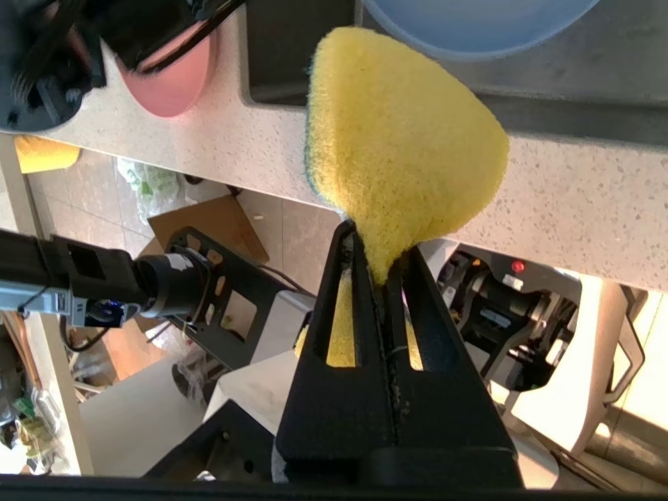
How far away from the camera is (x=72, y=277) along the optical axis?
478mm

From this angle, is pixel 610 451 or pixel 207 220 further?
pixel 207 220

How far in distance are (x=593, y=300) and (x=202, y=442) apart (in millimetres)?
897

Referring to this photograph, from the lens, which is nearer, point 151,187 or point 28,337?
point 28,337

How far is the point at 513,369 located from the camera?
3.793ft

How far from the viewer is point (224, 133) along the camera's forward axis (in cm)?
54.5

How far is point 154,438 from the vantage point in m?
1.754

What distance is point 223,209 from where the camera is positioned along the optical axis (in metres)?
1.790

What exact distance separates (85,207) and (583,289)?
2592 millimetres

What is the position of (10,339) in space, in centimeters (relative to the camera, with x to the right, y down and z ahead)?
(-98.8, 27.3, 134.6)

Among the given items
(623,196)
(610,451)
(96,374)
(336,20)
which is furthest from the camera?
(96,374)

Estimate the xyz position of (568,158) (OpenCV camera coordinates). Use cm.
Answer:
(17.5, -6.9, 33.5)

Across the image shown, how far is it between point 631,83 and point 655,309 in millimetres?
849

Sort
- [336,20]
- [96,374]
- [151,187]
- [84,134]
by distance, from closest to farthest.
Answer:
[336,20], [84,134], [151,187], [96,374]

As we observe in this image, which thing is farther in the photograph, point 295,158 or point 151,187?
point 151,187

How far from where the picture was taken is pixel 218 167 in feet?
1.867

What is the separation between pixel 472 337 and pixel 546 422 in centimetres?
27.2

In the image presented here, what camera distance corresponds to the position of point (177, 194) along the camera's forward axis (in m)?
2.040

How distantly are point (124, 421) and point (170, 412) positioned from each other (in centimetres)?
18.5

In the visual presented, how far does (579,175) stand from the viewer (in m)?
0.334

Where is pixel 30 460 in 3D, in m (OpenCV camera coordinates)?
(-0.979, 0.678, 1.420)

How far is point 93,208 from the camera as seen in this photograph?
2.538m

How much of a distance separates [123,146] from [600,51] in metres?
0.638
